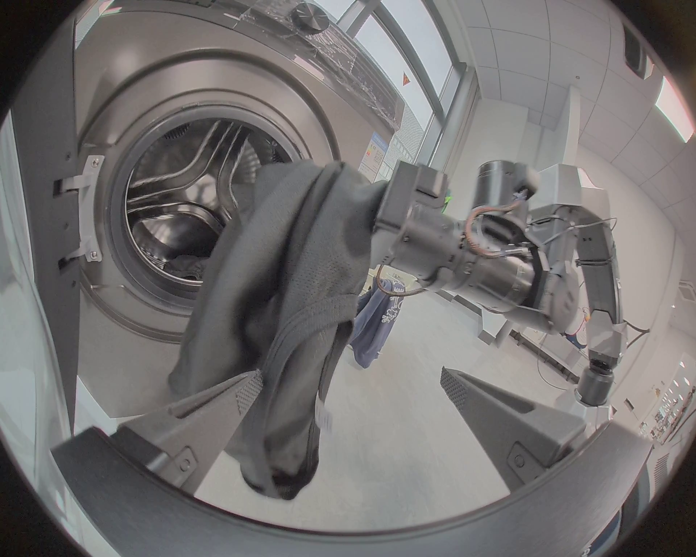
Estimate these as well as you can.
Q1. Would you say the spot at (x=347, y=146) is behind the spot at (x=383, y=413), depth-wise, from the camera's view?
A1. no

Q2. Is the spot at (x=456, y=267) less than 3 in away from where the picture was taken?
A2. no

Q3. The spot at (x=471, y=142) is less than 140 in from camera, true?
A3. yes

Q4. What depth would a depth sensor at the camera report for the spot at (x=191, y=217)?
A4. 15.7 in

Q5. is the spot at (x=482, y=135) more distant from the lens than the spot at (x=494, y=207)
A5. yes

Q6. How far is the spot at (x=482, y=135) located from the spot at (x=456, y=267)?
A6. 118.8 in

